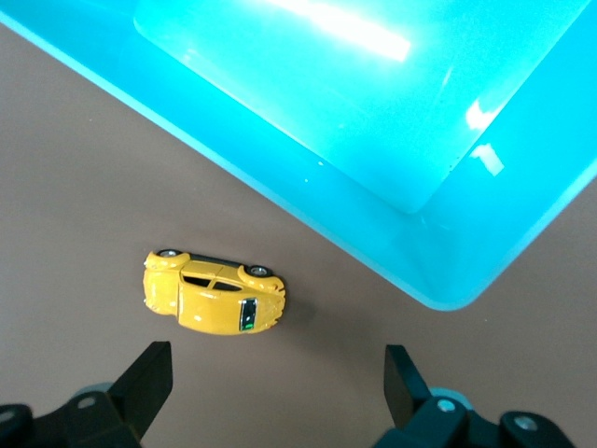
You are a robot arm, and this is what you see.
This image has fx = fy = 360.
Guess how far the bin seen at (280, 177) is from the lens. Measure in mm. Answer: Approximately 165 millimeters.
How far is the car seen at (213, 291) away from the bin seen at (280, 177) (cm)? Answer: Approximately 11.4 centimeters.
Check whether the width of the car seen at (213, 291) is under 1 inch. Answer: No.
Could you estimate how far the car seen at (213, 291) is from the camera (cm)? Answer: Approximately 24.3 centimeters.
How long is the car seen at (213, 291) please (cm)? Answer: Approximately 10.6 centimeters.
